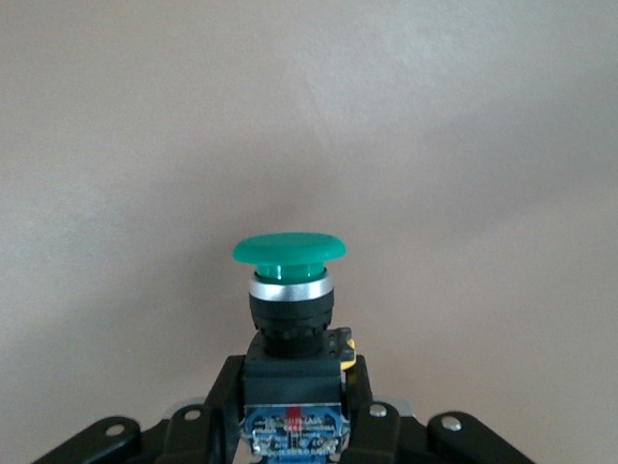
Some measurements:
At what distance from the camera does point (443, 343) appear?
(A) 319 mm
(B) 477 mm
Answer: (A)
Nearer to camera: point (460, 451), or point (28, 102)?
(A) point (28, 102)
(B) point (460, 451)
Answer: (B)
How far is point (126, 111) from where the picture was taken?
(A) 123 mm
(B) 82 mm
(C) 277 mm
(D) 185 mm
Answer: (C)
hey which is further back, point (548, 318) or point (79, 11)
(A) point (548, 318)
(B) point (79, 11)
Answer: (A)
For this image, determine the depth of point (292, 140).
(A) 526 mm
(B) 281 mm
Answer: (B)
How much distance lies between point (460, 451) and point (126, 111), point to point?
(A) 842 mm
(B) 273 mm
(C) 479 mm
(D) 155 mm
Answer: (B)
